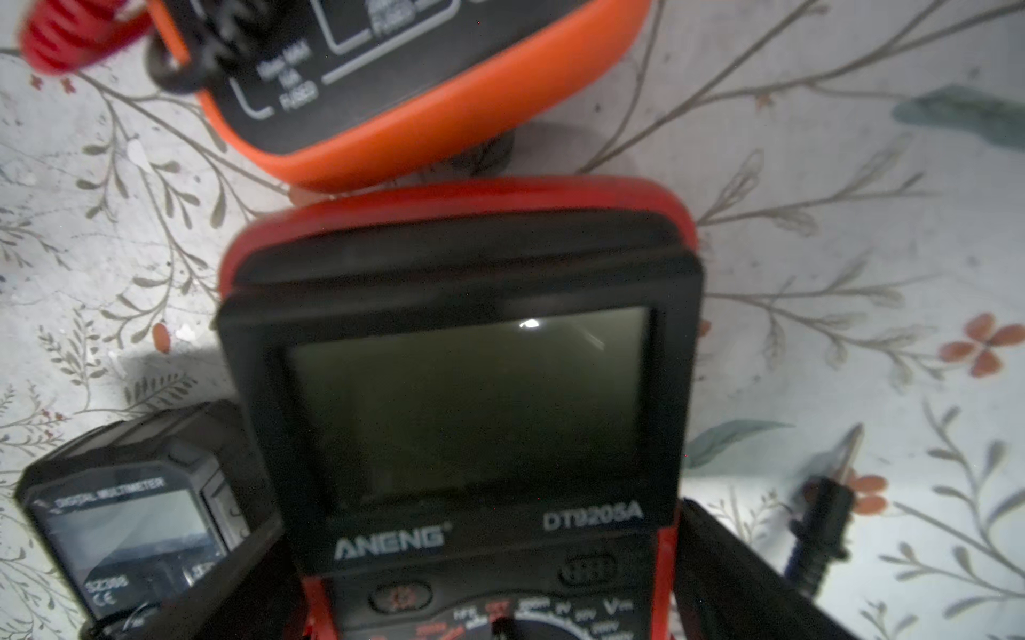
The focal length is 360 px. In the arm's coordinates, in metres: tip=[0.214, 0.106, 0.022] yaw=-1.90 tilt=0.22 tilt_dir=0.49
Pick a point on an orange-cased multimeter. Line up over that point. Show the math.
Orange-cased multimeter: pixel (361, 89)
Going straight down, the gripper lands at: (500, 520)
Offset right in the image ~ -0.018 m
Offset up in the image ~ 0.090 m
Image right, in the arm's axes = (cos(yaw), sin(yaw)) = (cos(-1.90), sin(-1.90)) = (-0.323, -0.946)
Image up, in the arm's axes = (-sin(yaw), cos(yaw)) = (0.946, -0.323)
Move = offset right * image right + offset up * image up = -0.018 * (-0.323, -0.946) + 0.090 * (0.946, -0.323) = (0.091, -0.012) m
Target = tip + move = (0.214, 0.106) + (0.091, -0.012) = (0.305, 0.094) m
Length of the move = sqrt(0.091**2 + (-0.012)**2) = 0.092 m
Lined up before moving (within 0.02 m)? 0.092 >= 0.02, so no
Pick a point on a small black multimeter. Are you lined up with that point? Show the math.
Small black multimeter: pixel (140, 503)
Going straight down, the gripper lands at: (500, 520)
Offset right in the image ~ -0.100 m
Offset up in the image ~ -0.001 m
Image right, in the arm's axes = (cos(yaw), sin(yaw)) = (cos(-1.90), sin(-1.90)) = (-0.323, -0.946)
Image up, in the arm's axes = (-sin(yaw), cos(yaw)) = (0.946, -0.323)
Move = offset right * image right + offset up * image up = -0.100 * (-0.323, -0.946) + (-0.001) * (0.946, -0.323) = (0.031, 0.095) m
Target = tip + move = (0.214, 0.106) + (0.031, 0.095) = (0.245, 0.201) m
Length of the move = sqrt(0.031**2 + 0.095**2) = 0.100 m
Lined up (within 0.02 m)? 0.100 >= 0.02, so no
